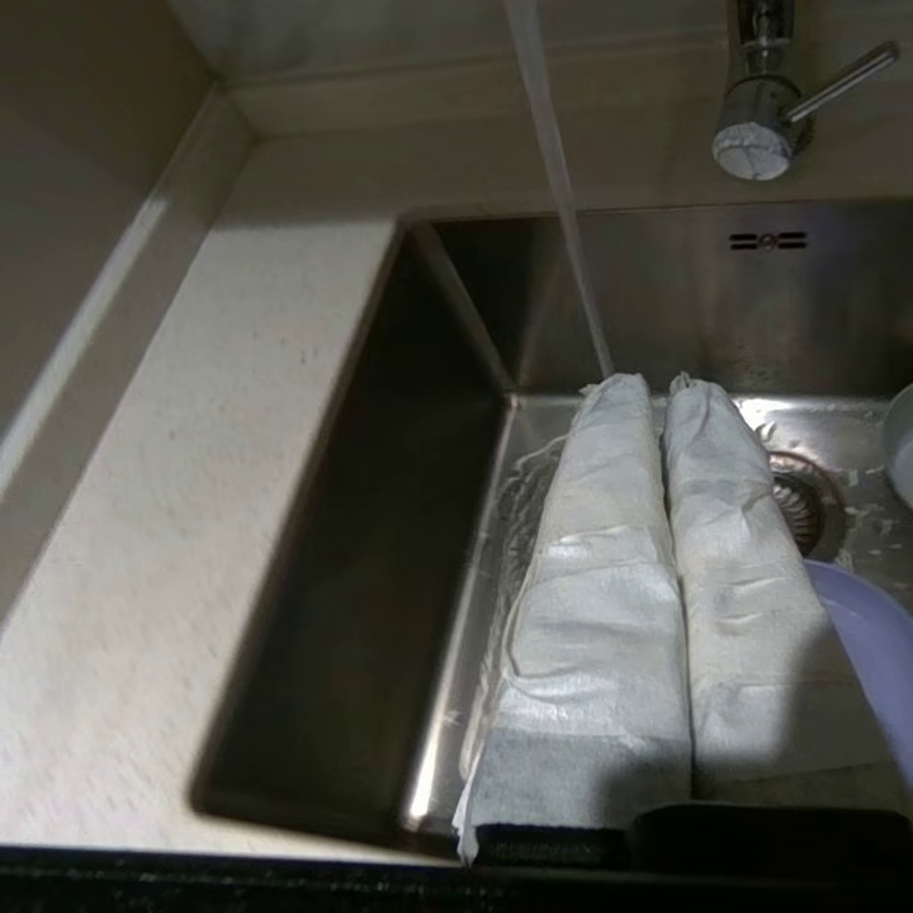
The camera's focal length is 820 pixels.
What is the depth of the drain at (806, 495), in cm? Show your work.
True size ≈ 8.0 cm
Endpoints: (787, 453), (827, 542)
Size in the image = √((827 − 787)² + (542 − 453)²) = 98 px
Depth = focal length × true size / size in the image = 820 × 8.0 / 98 = 66.9 cm
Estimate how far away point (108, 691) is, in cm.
42.4
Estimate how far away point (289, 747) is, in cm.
45.3
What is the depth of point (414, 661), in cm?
58.4
